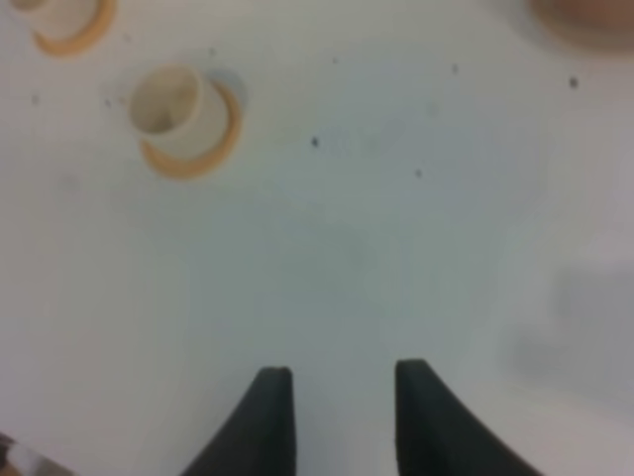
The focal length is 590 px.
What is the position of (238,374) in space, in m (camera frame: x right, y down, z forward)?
(-0.046, 0.079, 0.359)

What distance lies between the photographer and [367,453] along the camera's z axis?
32.6cm

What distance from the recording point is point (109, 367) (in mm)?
387

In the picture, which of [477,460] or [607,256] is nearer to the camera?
[477,460]

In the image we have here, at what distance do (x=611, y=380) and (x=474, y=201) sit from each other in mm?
120

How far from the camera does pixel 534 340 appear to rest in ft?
1.049

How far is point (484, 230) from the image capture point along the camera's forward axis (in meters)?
0.346

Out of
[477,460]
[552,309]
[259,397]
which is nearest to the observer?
[477,460]

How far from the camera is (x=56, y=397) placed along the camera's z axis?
1.282 feet

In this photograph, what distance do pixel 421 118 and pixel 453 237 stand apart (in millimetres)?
83

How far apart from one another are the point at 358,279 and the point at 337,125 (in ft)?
0.354

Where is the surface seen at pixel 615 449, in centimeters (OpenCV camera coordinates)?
(14.6, 10.1, 29.3)

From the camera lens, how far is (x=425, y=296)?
343mm

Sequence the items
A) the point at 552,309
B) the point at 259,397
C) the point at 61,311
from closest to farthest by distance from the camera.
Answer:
the point at 259,397
the point at 552,309
the point at 61,311

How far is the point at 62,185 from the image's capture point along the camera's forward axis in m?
0.449

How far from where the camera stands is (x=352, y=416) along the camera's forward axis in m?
0.334

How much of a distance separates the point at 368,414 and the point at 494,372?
72 millimetres

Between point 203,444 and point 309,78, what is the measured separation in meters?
0.248

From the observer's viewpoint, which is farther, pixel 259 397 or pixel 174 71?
pixel 174 71

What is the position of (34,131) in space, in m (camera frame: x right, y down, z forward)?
(-0.222, -0.087, 0.477)

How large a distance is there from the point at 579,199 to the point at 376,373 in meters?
0.149

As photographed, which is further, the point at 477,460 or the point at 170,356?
the point at 170,356

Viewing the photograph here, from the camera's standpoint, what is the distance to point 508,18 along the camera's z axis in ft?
1.268
